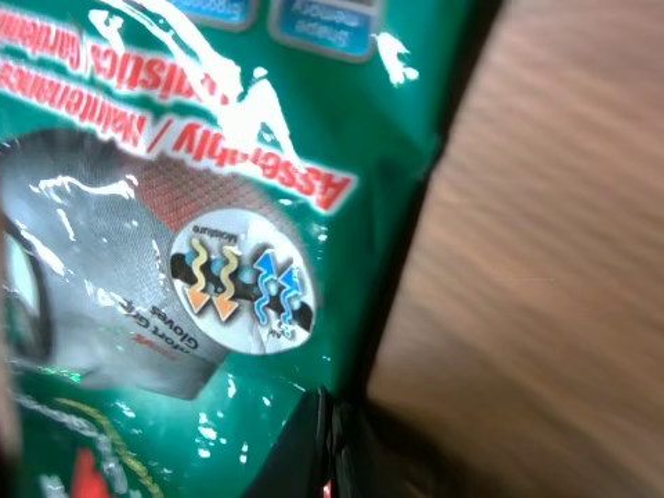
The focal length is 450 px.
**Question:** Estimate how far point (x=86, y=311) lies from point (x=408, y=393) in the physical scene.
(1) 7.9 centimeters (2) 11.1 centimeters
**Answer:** (1)

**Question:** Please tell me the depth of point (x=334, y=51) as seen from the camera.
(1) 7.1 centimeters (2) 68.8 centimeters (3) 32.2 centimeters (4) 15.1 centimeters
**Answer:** (1)

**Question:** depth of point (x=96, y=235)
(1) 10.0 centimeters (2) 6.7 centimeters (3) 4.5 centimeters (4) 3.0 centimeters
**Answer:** (1)

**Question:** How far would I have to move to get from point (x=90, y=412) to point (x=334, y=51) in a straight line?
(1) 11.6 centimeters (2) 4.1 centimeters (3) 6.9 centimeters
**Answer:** (1)

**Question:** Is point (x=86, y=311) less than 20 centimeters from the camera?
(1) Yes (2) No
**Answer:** (1)

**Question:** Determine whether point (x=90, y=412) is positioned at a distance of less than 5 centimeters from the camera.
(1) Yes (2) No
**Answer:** (2)

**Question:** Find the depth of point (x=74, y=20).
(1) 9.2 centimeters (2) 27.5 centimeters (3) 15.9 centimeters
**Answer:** (1)

